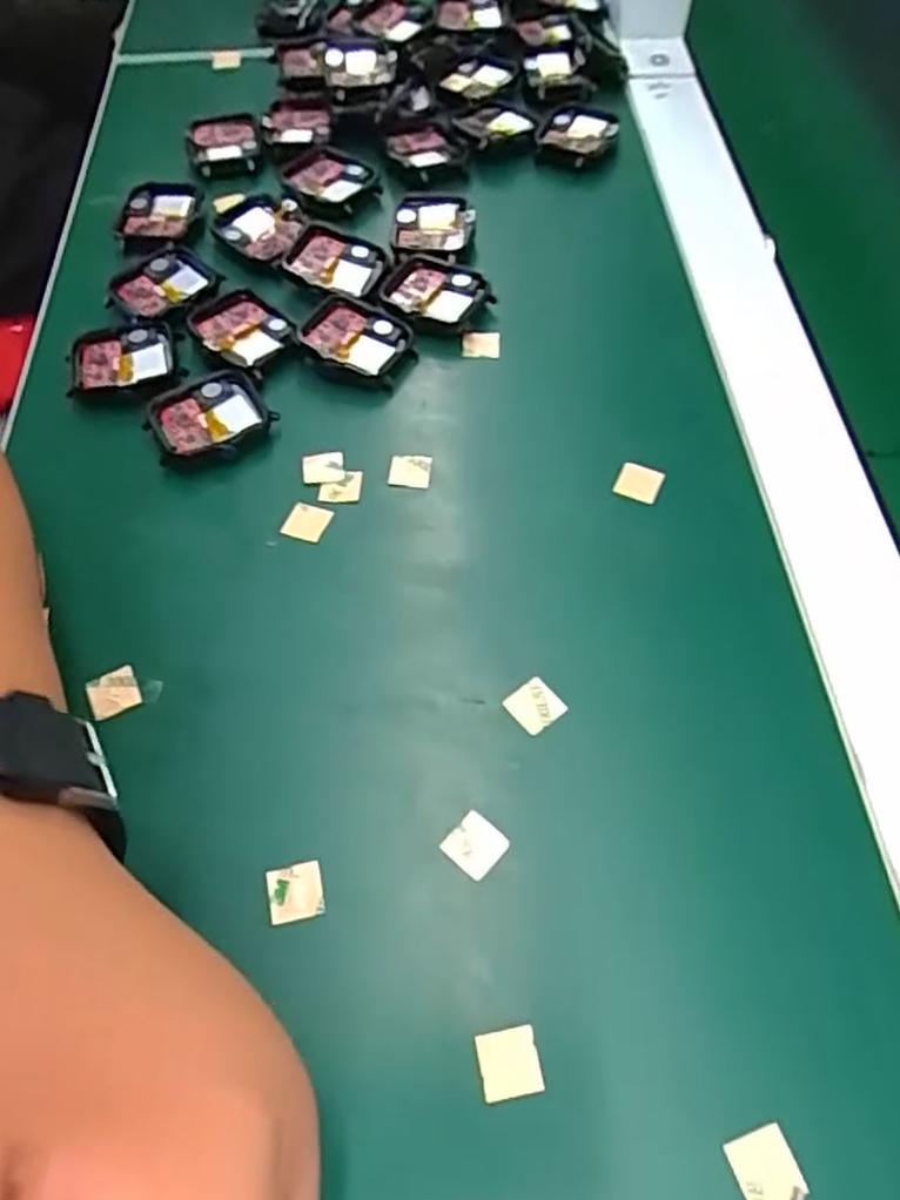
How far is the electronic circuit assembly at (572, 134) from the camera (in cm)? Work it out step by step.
Edge pixels: (535, 138), (618, 138)
True size ≈ 4.3 cm
Apparent size = 618 - 535 = 83 px
Focal length ≈ 800 px
Distance from the camera = focal length × true size / apparent size = 800 × 4.3 / 83 = 41.4 cm
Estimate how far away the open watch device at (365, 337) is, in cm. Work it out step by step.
Edge pixels: (299, 329), (415, 358)
True size ≈ 5.1 cm
Apparent size = √((415 - 299)² + (358 - 329)²) = 120 px
Distance from the camera = focal length × true size / apparent size = 800 × 5.1 / 120 = 34.0 cm
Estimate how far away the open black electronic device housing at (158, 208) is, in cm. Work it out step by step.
Edge pixels: (120, 212), (199, 212)
True size ≈ 3.8 cm
Apparent size = 199 - 120 = 79 px
Distance from the camera = focal length × true size / apparent size = 800 × 3.8 / 79 = 38.5 cm
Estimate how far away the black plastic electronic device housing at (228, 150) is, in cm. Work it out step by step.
Edge pixels: (186, 146), (261, 146)
True size ≈ 3.9 cm
Apparent size = 261 - 186 = 75 px
Distance from the camera = focal length × true size / apparent size = 800 × 3.9 / 75 = 41.6 cm
